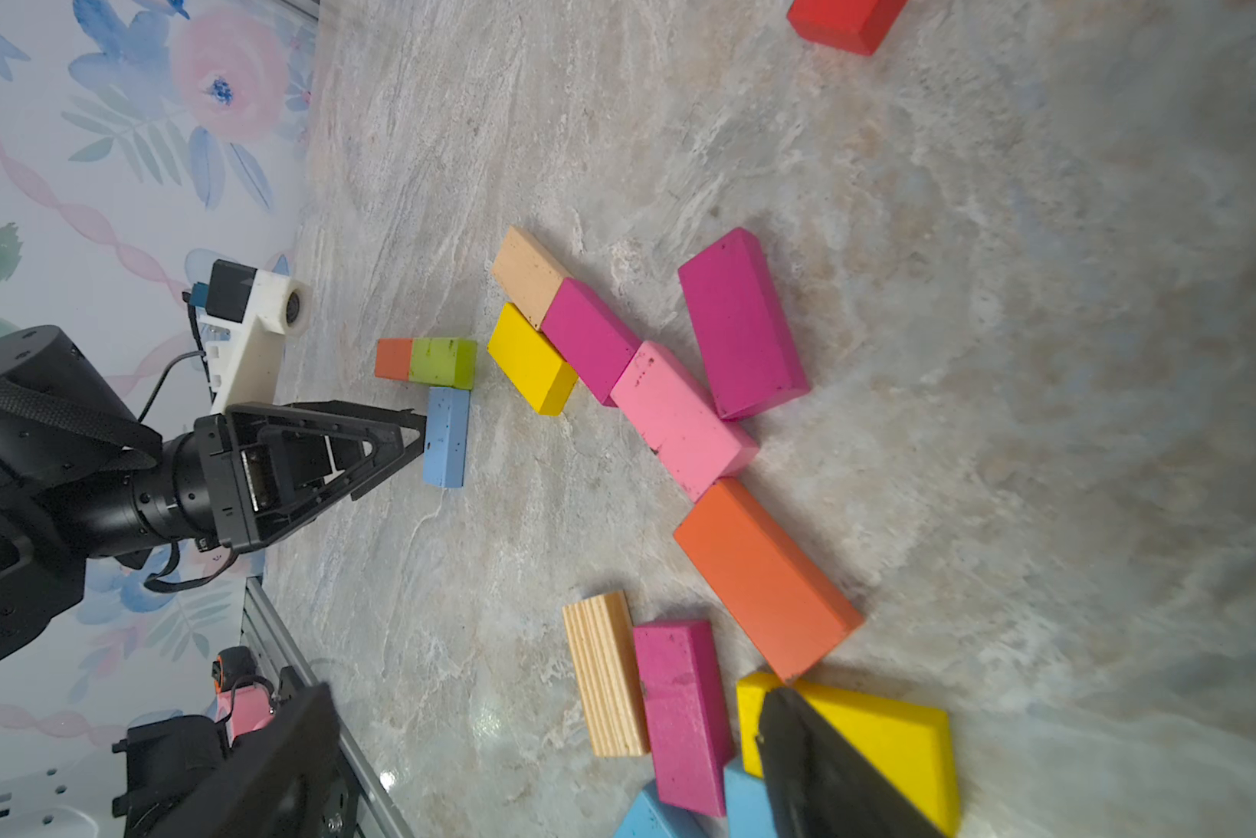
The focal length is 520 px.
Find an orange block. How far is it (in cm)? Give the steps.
Pixel: (780, 596)
Endpoints: (727, 608), (796, 546)
Size in the image = √((796 - 727)² + (608 - 546)²) = 93 px
Actual size ≈ 3.2 cm
Distance = focal length · actual size / size in the image = 520 · 3.2 / 93 = 17.9 cm
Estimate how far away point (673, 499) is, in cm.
22.2
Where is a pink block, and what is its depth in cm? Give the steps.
Pixel: (754, 369)
Endpoints: (710, 246), (766, 408)
Size in the image = √((766 - 710)² + (408 - 246)²) = 171 px
Actual size ≈ 6.3 cm
Distance = focal length · actual size / size in the image = 520 · 6.3 / 171 = 19.2 cm
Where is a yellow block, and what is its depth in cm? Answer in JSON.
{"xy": [519, 347], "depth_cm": 28.2}
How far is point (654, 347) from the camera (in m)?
0.216
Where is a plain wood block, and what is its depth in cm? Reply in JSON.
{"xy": [601, 631], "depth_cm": 22.8}
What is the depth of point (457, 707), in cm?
32.9
